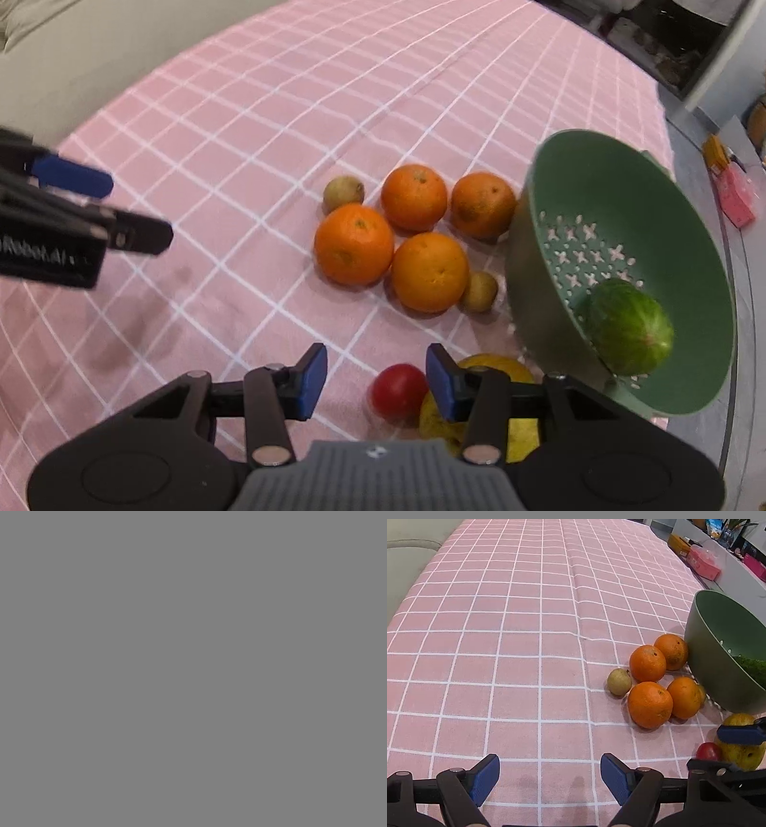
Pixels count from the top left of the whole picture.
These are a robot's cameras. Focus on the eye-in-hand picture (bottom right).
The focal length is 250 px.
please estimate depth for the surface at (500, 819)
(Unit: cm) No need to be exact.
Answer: About 16 cm
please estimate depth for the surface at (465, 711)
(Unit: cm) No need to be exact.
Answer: About 21 cm
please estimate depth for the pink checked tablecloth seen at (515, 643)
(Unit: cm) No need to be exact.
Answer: About 27 cm
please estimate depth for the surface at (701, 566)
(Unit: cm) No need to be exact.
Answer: About 169 cm
